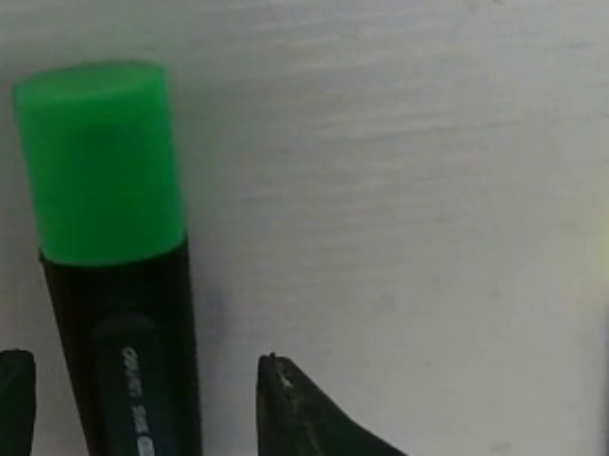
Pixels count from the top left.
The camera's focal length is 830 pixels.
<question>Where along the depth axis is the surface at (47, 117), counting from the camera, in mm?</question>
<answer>132</answer>
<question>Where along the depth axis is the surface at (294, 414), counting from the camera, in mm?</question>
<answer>111</answer>
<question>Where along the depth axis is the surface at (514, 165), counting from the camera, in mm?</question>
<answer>172</answer>
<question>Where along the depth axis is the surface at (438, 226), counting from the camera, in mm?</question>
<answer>175</answer>
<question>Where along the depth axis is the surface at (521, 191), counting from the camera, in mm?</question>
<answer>175</answer>
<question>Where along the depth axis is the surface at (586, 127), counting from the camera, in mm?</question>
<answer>171</answer>
